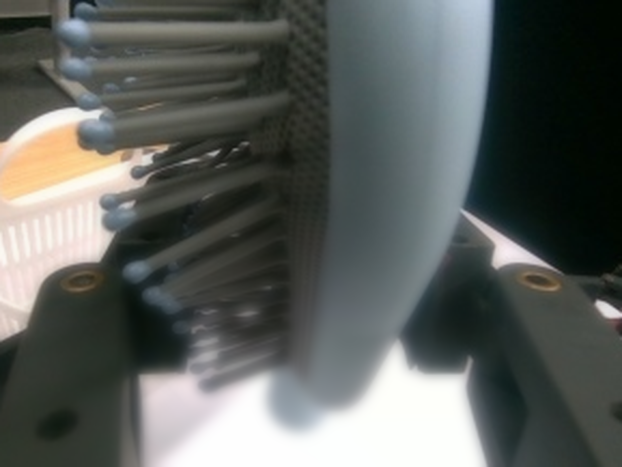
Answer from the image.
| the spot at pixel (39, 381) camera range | 5.5 cm |
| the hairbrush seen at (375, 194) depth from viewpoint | 5.6 cm |
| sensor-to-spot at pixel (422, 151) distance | 5.2 cm |
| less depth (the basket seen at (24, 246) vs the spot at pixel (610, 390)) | the spot at pixel (610, 390) |
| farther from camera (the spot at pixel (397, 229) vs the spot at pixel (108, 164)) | the spot at pixel (108, 164) |
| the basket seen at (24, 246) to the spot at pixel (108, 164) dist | 19.6 cm |
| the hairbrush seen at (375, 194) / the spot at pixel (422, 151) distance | 0.7 cm |
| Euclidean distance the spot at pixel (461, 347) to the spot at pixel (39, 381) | 7.4 cm |
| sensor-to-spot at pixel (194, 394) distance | 29.3 cm |
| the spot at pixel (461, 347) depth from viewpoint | 9.4 cm |
